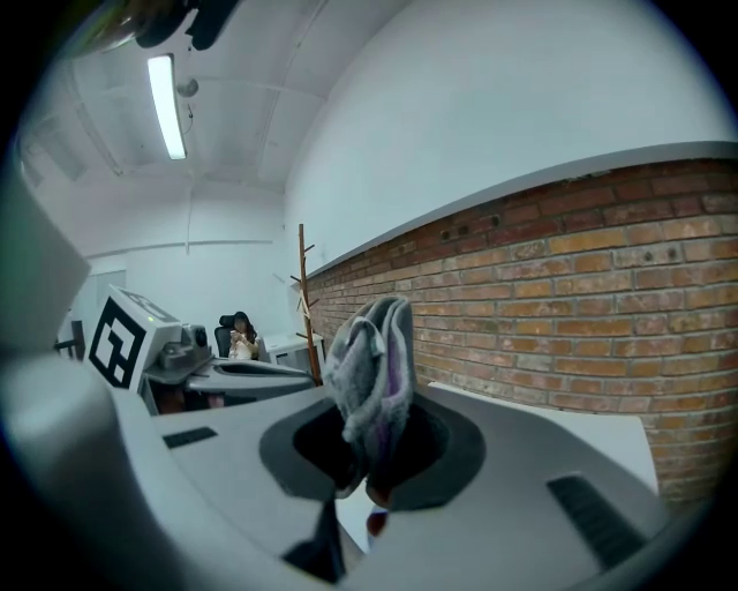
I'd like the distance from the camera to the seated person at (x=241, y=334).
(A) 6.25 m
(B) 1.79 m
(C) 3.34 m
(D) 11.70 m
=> (B) 1.79 m
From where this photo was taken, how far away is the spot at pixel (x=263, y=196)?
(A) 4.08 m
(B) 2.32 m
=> (B) 2.32 m
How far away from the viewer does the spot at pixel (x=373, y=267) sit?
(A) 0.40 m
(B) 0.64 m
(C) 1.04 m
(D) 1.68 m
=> (C) 1.04 m
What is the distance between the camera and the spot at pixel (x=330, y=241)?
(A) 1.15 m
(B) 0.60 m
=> (A) 1.15 m
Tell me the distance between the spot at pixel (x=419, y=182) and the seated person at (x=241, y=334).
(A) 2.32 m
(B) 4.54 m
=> (A) 2.32 m
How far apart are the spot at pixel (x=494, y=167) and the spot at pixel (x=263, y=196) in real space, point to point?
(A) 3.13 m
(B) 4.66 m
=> (A) 3.13 m
